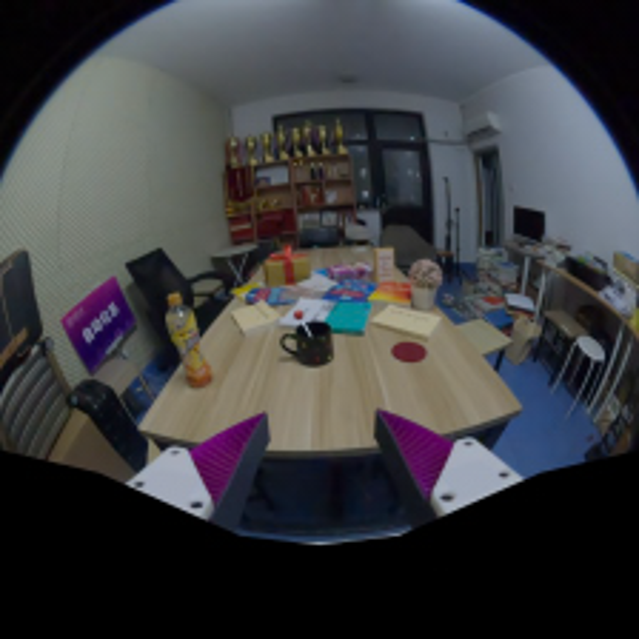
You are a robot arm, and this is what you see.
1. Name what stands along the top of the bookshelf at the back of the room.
A row of gold trophies stands on top of the bookshelf.
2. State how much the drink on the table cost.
Can't tell from the photo.
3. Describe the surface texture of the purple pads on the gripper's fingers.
The purple pads are covered in fine ridges.
4. Measure how far point [178, 226] and the point located at [192, 335] are from each other. Round it. Answer in a sentence.
The actual distance between point [178, 226] and the point located at [192, 335] is close to 217 cm.
